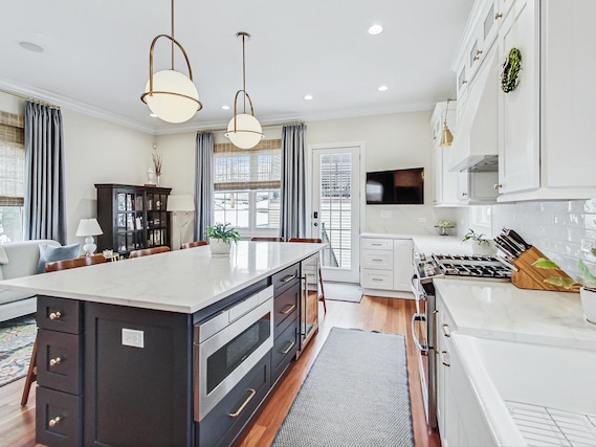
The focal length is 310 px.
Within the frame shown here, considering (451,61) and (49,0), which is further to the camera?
(451,61)

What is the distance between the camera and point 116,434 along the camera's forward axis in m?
1.46

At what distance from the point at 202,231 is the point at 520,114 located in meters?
5.38

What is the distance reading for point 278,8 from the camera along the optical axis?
258 centimetres

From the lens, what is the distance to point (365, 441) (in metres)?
1.73

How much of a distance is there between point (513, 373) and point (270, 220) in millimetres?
4886

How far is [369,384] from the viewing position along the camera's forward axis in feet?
7.51

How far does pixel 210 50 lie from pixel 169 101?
156cm

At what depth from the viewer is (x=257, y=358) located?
71.4 inches

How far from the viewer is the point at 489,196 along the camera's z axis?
2.25 m

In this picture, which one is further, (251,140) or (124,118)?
(124,118)

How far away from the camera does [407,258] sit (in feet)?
14.0

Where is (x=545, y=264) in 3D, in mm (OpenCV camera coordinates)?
(1003, 165, 1238)

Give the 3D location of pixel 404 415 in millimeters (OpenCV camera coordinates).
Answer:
(676, 1211, 1945)

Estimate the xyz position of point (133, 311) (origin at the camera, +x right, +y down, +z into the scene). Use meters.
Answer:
(-0.74, 0.40, 1.41)

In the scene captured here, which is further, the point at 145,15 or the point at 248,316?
the point at 145,15

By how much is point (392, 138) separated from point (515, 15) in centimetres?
359

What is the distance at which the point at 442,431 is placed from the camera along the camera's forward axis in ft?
5.06

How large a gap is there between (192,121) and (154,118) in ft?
2.16

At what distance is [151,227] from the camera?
579cm

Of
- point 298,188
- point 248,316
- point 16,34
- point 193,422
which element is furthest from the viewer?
point 298,188

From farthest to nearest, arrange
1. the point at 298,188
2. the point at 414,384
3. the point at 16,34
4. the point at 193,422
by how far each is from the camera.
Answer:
1. the point at 298,188
2. the point at 16,34
3. the point at 414,384
4. the point at 193,422

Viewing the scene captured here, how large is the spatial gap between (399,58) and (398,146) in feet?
5.52
